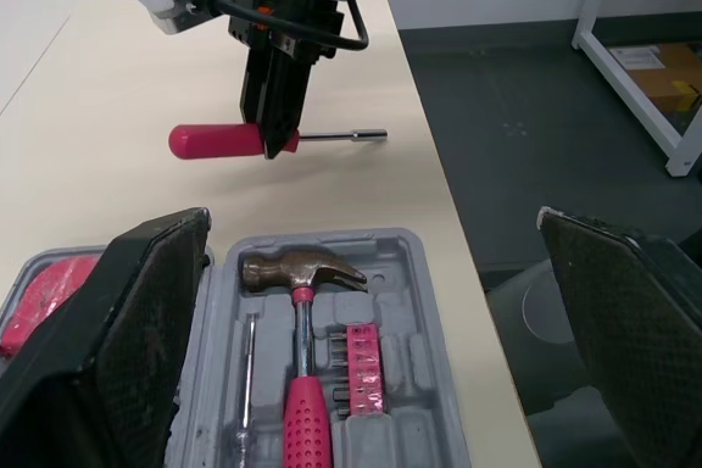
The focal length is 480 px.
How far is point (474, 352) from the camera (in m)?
0.253
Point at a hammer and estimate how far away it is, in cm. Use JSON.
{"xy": [299, 272], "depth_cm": 27.9}
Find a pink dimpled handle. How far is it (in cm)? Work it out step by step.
Location: (306, 422)
Edge pixels: (284, 422), (328, 422)
Size in pixels = 328 - 284 = 44 px
True size ~ 2.0 cm
Distance from the camera = focal length * true size / size in pixels = 480 * 2.0 / 44 = 21.8 cm
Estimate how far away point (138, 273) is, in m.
0.069
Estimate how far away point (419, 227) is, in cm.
31.5
